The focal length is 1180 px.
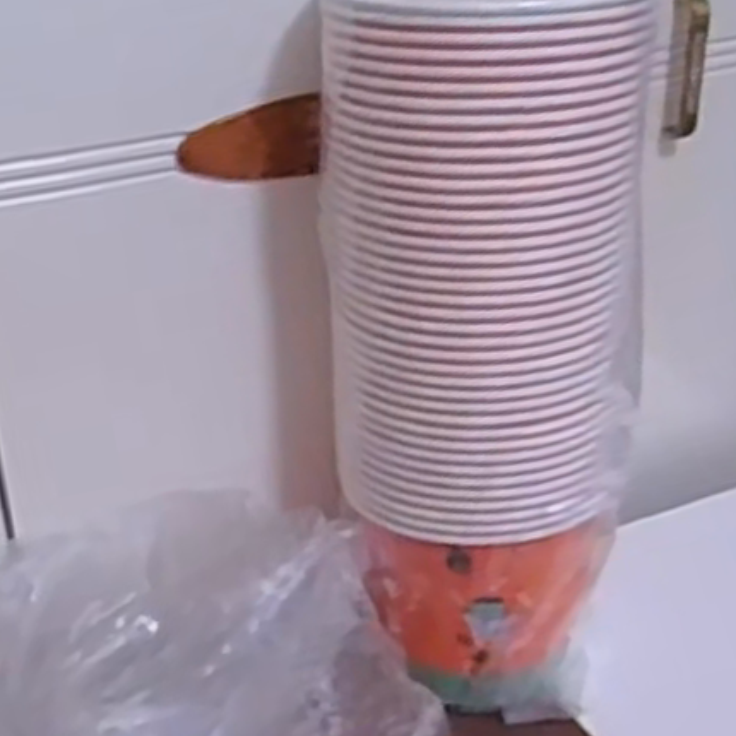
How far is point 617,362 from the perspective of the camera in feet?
2.173

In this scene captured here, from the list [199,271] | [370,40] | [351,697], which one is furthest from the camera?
[199,271]

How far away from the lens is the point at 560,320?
63.8cm

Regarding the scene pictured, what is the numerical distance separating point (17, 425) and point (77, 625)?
0.155 metres

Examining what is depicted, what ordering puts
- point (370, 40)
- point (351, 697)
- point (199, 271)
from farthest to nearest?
point (199, 271) → point (351, 697) → point (370, 40)

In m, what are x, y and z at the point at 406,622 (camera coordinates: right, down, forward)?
(0.023, 0.158, 0.742)

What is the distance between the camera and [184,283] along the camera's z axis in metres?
0.735

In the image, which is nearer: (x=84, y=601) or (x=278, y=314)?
(x=84, y=601)

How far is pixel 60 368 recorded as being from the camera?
730mm

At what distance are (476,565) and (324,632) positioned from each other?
0.100 meters

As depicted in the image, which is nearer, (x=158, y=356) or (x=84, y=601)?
(x=84, y=601)

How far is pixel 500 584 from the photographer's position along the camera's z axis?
0.697 m

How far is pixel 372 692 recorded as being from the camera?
0.662m

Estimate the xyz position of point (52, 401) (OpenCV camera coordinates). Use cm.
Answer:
(-19.9, 2.1, 73.4)

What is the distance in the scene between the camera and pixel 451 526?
2.208 ft

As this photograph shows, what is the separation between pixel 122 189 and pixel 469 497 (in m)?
0.275

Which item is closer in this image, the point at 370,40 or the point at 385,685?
the point at 370,40

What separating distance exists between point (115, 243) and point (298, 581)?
0.761 ft

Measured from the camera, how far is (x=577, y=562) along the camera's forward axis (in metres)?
0.712

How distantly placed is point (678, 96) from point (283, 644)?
1.487 feet

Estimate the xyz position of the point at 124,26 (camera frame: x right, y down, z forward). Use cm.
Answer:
(-21.0, -29.4, 99.7)

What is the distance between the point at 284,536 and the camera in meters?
0.733

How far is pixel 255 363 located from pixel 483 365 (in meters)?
0.183
